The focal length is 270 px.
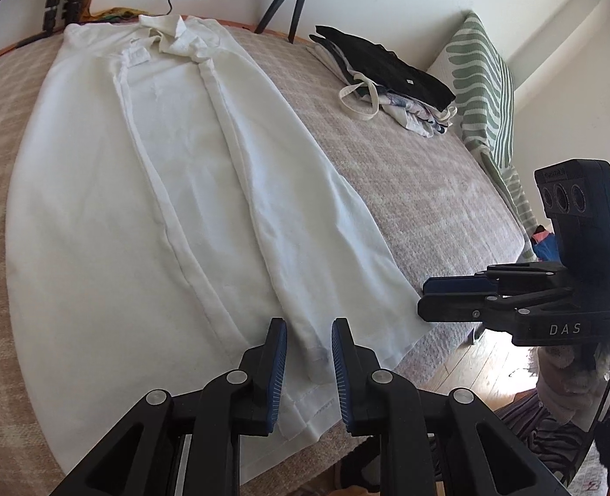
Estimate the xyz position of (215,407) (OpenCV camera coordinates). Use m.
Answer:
(-0.025, 0.044, 0.062)

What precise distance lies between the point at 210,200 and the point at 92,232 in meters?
0.07

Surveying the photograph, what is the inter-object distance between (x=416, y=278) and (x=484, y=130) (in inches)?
28.03

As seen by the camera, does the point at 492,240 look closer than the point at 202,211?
No

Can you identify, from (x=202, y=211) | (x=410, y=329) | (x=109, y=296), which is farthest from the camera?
(x=410, y=329)

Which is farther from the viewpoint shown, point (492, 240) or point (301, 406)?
point (492, 240)

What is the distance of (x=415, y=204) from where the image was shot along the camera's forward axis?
258mm

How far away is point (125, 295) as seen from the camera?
97 millimetres

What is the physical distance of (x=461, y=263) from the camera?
0.25m

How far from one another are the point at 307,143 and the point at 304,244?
0.301ft

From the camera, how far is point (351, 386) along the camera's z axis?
0.246 feet

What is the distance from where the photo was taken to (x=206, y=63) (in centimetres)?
21.0

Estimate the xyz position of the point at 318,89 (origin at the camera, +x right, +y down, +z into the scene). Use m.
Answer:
(0.018, -0.211, 0.311)

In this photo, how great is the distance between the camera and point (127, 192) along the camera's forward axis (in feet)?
0.39

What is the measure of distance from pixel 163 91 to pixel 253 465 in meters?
0.26

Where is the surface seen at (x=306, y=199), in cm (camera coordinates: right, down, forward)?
(0.1, -3.2, 17.5)

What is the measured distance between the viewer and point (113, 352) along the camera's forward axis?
8.3 centimetres

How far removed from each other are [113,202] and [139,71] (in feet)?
0.55

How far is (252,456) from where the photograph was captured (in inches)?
3.42

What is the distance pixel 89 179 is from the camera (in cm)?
11.1

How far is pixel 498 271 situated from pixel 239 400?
203mm

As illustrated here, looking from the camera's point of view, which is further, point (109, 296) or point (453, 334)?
point (453, 334)

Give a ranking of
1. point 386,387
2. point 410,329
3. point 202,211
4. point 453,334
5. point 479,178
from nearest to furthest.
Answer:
1. point 386,387
2. point 202,211
3. point 410,329
4. point 453,334
5. point 479,178
